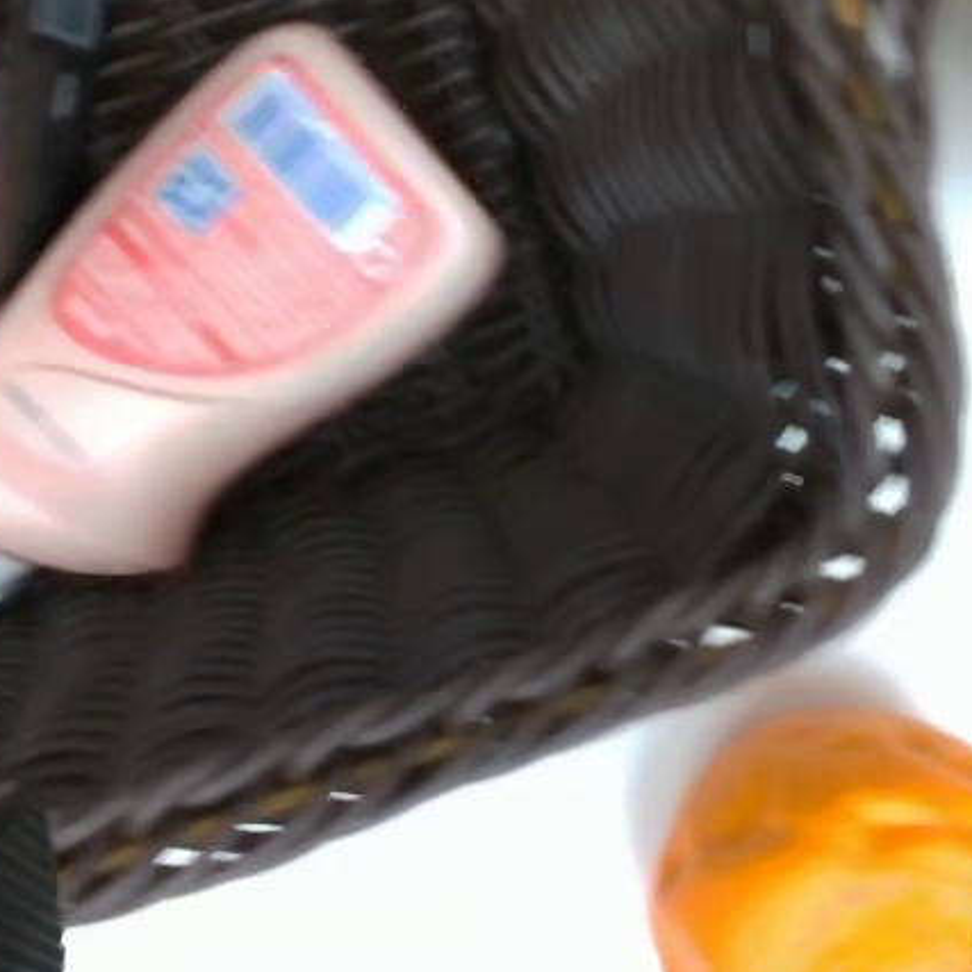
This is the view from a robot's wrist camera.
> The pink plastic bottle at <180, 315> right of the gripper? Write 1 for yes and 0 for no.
0
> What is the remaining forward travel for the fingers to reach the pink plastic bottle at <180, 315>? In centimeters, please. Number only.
9.7
